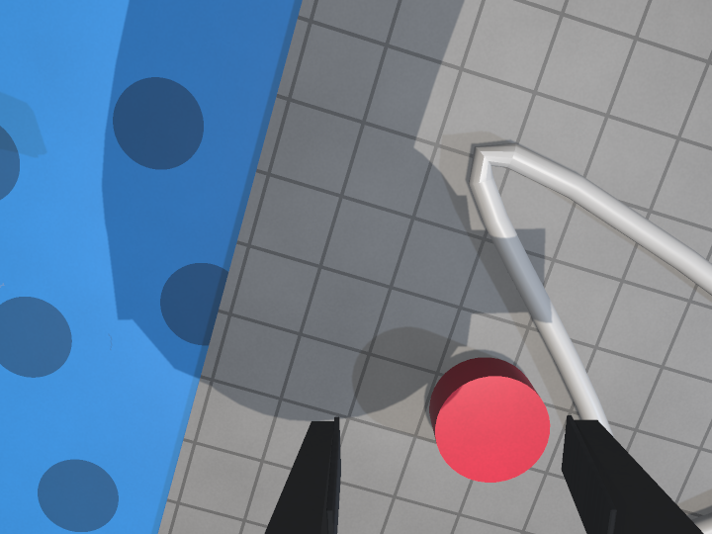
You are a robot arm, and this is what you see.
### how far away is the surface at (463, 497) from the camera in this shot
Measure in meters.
0.213 meters

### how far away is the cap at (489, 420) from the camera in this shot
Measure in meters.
0.191 meters

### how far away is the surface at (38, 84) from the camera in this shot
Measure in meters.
0.187 meters

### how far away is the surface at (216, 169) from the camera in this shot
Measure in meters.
0.192 meters

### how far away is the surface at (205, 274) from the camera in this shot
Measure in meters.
0.199 meters

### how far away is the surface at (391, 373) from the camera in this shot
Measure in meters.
0.204 meters

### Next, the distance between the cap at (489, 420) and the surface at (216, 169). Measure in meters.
0.102 meters

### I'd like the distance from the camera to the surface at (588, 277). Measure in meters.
0.198 meters

